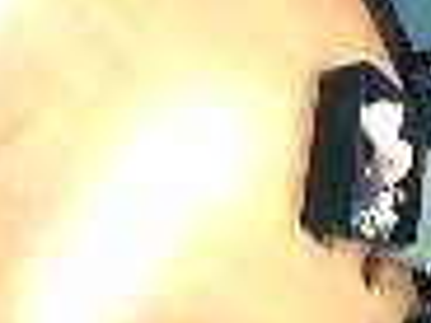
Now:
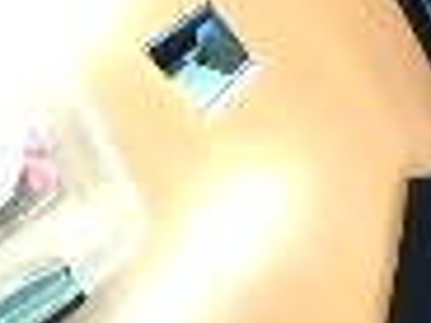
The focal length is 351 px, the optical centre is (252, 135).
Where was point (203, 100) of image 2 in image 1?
out of view
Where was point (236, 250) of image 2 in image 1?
[122, 115]
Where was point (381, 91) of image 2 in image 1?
out of view
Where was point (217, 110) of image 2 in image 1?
out of view
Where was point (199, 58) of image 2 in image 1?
out of view
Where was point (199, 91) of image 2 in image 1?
out of view
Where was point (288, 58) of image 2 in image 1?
out of view
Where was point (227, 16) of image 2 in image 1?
out of view
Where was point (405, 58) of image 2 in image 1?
out of view
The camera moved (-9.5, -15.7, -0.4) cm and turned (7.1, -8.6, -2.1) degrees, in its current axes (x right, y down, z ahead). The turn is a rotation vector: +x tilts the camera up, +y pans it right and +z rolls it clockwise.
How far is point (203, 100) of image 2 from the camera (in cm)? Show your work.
Same point in image 1: out of view, so can't triangulate
Depth by eye ≈ 56.3 cm
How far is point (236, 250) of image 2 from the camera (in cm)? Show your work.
Same point in image 1: (122, 115)
Lens distortion: too large to triangulate
Depth by eye ≈ 55.3 cm
